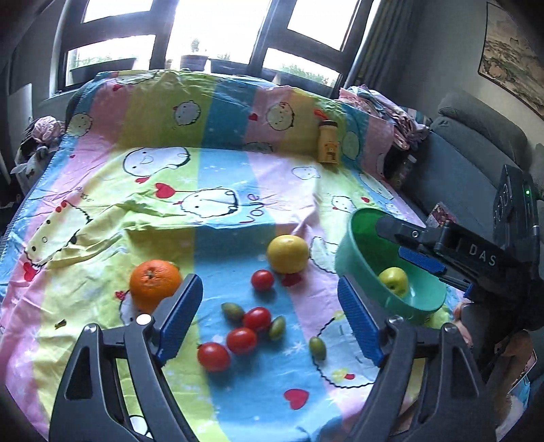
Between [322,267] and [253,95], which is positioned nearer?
[322,267]

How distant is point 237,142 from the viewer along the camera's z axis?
573 millimetres

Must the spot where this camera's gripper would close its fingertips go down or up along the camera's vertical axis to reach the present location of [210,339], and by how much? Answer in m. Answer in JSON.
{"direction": "down", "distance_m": 0.093}

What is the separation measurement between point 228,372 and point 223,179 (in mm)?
349

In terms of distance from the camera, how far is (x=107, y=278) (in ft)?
0.576

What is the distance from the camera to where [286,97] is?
547 mm

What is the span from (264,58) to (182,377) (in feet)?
4.557

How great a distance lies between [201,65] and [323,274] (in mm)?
1337

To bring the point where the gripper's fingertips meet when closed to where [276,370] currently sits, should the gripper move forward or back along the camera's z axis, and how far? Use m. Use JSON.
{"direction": "forward", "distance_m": 0.053}

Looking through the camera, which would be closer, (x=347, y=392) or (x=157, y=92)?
(x=347, y=392)

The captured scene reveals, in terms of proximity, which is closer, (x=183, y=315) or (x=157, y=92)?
(x=183, y=315)

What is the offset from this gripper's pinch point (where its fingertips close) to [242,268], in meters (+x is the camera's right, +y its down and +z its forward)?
(-0.041, 0.028, 0.149)

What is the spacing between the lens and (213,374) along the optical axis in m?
0.164

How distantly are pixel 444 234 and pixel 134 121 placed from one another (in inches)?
25.40

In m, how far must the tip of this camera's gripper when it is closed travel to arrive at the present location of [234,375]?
0.134

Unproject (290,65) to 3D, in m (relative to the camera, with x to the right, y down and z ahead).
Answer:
(0.116, -1.062, 1.115)

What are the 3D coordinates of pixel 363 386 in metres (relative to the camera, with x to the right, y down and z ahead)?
(0.102, 0.183, 0.163)

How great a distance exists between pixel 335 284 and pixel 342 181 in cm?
38.2

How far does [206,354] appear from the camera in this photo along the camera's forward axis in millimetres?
160

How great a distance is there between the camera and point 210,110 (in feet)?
1.657

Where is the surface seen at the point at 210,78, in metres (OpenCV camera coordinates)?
(-0.186, -0.426, 0.491)

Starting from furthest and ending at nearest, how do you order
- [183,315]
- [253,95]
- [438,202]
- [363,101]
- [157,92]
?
[363,101], [438,202], [253,95], [157,92], [183,315]

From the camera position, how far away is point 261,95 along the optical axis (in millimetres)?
547

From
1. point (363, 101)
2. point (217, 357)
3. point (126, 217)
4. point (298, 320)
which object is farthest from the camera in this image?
point (363, 101)

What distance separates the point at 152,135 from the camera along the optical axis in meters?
0.462

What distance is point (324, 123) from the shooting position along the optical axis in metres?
0.589

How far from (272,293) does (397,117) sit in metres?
0.839
